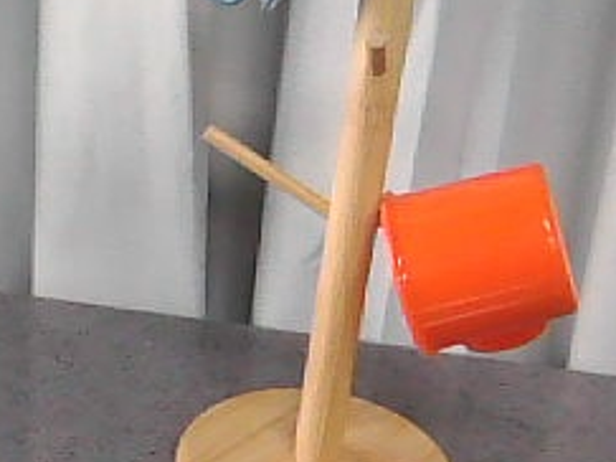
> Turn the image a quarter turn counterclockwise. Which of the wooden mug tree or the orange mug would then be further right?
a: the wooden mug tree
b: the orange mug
a
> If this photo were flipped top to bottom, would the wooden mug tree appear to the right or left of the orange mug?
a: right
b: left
b
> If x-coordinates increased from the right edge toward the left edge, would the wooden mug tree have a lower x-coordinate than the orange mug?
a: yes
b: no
b
